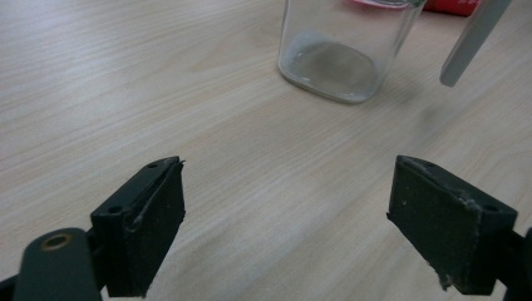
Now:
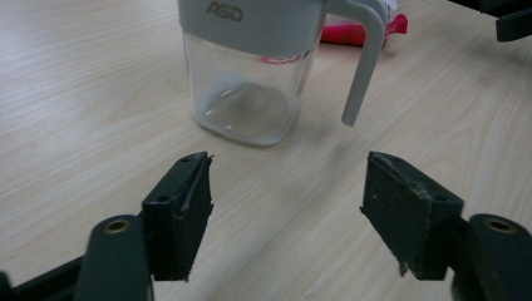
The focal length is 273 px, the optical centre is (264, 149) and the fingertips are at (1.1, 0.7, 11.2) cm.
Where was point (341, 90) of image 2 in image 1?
[427, 55]
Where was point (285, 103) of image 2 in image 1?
[371, 63]
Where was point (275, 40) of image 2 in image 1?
out of view
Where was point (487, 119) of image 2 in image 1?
out of view
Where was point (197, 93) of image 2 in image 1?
[286, 45]
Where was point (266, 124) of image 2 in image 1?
[352, 82]
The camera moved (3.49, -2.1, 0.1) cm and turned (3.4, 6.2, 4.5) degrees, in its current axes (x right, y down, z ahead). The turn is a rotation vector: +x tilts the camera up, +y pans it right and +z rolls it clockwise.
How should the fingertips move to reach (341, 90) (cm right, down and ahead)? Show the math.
Same point in image 1: (427, 55)
Lens distortion: small
With the camera's turn undone = (427, 55) rotated by (-3.4, -6.2, -4.5) degrees = (380, 67)
Disparity in x = 380 - 341 = 39 px
Pixels from centre = 380 - 264 = 116 px
Depth = (focal length × move right - pixels from centre × move ahead) / disparity = (273 × 3.49 - 116 × 0.1) / 39 = (952.77 - 11.6) / 39 = 941.17 / 39 = 24.1 cm
Right of the camera = (x - centre x) × depth / focal length = (341 - 264) × 24.1 / 273 = 6.8 cm
Down from the camera = (y - centre y) × depth / focal length = (90 - 149) × 24.1 / 273 = -5.2 cm
From the fingertips = (right, down, depth) - fingertips = (6.8, -5.2, 24.1) - (1.1, 0.7, 11.2) = (5.7, -5.9, 12.9) cm
Between the fingers? no
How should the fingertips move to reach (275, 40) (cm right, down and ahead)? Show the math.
Same point in image 1: out of view, so can't triangulate
Estimated depth ≈ 13.8 cm
Right of the camera = (x - centre x) × depth / focal length = (275 - 264) × 13.8 / 273 = 0.6 cm
Down from the camera = (y - centre y) × depth / focal length = (40 - 149) × 13.8 / 273 = -5.5 cm
From the fingertips = (right, down, depth) - fingertips = (0.6, -5.5, 13.8) - (1.1, 0.7, 11.2) = (-0.5, -6.2, 2.6) cm
Between the fingers? no
